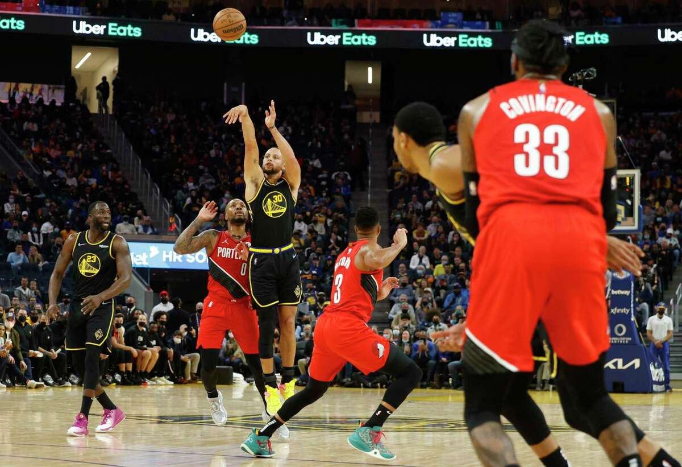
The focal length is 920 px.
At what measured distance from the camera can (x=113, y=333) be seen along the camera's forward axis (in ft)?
59.7

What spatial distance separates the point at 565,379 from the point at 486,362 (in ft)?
1.35

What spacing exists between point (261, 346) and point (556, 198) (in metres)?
5.65

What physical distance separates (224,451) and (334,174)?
23.5m

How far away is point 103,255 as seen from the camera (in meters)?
8.95

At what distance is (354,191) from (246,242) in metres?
21.9

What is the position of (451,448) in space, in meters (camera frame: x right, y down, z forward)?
(0.88, 1.71, 7.31)

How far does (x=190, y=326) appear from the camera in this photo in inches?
797

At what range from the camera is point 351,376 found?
19594 millimetres

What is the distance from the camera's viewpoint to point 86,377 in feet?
28.3

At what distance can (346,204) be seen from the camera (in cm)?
2898

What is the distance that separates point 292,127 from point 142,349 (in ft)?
52.7

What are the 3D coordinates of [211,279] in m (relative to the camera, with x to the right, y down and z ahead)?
(-1.32, 0.47, 9.39)

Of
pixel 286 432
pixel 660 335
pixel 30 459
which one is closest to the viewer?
pixel 30 459

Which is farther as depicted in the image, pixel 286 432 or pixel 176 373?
pixel 176 373

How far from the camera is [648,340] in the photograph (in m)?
21.5

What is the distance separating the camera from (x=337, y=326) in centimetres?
688

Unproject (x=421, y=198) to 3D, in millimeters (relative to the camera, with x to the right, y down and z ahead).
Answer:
(2560, -1122, 29172)

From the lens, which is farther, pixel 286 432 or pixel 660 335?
pixel 660 335

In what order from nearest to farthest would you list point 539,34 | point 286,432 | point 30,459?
point 539,34 → point 30,459 → point 286,432

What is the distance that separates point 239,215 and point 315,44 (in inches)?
893

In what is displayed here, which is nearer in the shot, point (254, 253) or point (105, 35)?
point (254, 253)

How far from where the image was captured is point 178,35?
30.7 metres
